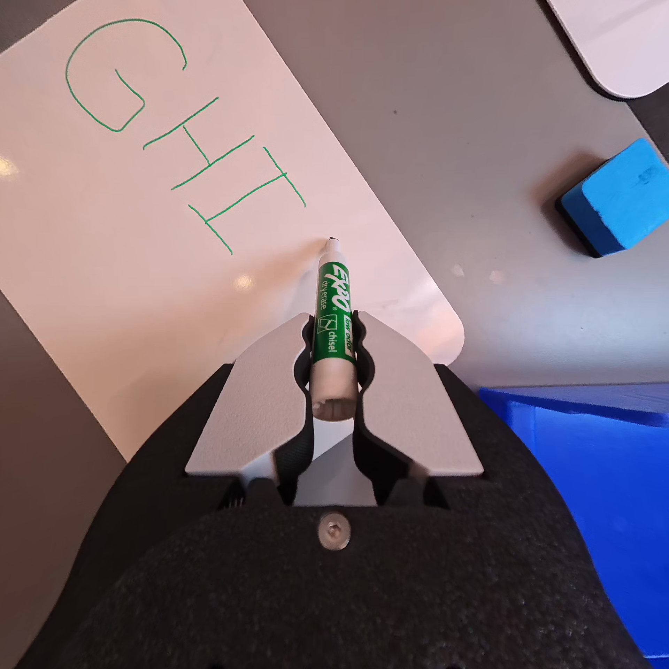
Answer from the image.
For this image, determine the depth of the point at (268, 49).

7.1 inches.

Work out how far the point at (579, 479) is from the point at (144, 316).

12.1 inches.

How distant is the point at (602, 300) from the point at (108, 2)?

14.7 inches.

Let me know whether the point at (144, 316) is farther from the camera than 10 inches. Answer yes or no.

No.

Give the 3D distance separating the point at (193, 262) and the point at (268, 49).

5.7 inches.

